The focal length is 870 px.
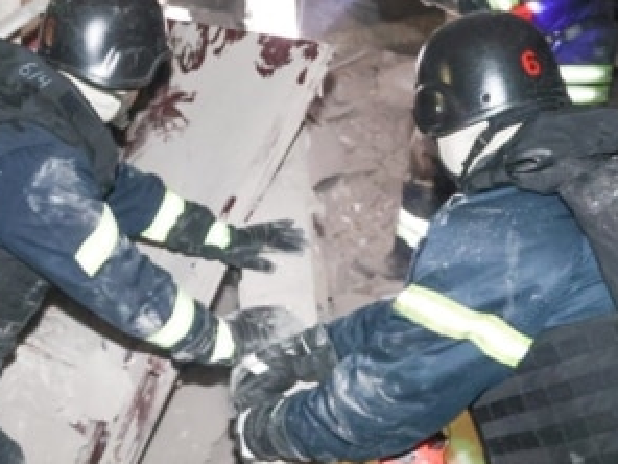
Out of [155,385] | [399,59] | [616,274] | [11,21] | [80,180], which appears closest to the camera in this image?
[616,274]

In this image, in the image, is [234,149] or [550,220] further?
[234,149]

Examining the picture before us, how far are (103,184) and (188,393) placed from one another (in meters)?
1.27

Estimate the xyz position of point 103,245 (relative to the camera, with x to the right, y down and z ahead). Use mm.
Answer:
(-556, 38, 2310)

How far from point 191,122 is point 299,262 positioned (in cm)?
93

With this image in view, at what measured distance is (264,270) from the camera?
3041 millimetres

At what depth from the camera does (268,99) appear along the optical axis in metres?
3.41

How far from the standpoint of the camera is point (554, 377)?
6.52 feet

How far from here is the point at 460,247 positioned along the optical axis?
196 cm

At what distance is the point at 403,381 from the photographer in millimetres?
1992

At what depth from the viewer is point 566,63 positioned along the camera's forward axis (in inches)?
162

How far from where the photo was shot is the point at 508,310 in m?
1.93

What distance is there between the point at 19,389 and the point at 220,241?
970mm

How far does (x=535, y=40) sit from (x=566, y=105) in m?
0.18

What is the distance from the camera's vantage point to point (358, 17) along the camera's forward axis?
9.14 meters

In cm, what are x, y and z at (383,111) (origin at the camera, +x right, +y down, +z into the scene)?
(44, -74, 544)

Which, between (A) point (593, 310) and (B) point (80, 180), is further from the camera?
(B) point (80, 180)

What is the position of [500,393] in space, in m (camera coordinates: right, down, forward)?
(0.42, 0.36, 2.08)

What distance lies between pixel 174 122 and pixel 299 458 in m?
1.88

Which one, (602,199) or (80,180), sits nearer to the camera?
(602,199)

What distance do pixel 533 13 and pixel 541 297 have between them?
2386 mm

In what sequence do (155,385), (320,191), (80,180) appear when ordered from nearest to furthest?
(80,180)
(155,385)
(320,191)

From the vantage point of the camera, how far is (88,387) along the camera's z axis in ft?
10.3
